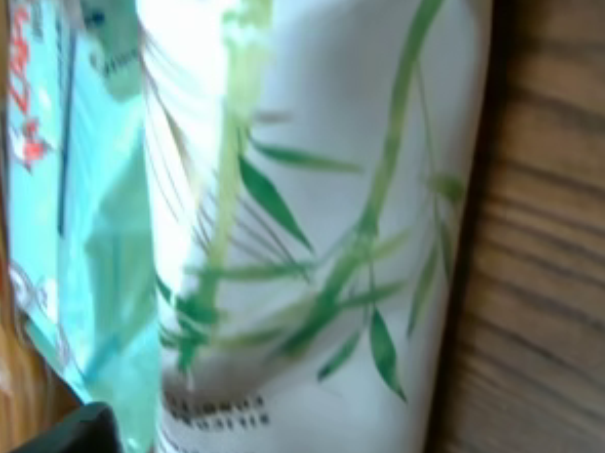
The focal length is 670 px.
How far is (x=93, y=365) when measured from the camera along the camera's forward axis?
154 mm

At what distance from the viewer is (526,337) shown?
11.2cm

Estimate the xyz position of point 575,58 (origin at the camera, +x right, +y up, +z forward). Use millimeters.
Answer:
(41, 25, 95)

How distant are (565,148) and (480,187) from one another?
0.055 feet

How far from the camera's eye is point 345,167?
0.09 metres

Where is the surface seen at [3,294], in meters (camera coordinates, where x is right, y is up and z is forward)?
(-0.079, -0.018, 0.186)

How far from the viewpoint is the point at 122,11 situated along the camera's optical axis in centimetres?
12.9

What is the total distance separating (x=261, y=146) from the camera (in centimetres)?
8.5

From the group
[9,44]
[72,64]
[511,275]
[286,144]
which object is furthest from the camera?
[9,44]

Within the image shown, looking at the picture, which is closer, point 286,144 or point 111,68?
point 286,144

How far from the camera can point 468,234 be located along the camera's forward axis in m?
0.12

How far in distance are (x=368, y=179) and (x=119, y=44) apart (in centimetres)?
6.5

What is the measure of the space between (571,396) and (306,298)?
50mm

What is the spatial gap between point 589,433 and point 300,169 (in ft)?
0.22

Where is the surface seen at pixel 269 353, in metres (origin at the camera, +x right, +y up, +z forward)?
(-0.004, -0.019, 0.099)

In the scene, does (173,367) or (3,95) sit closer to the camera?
(173,367)

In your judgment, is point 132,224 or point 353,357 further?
point 132,224

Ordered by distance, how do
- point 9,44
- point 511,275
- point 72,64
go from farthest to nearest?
point 9,44 → point 72,64 → point 511,275

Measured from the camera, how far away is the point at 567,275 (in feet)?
0.34

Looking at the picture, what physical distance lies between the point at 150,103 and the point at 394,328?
4.8 centimetres

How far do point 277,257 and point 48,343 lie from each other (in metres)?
0.10

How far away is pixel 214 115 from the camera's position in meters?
0.09

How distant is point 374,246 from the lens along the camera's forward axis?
3.67 inches
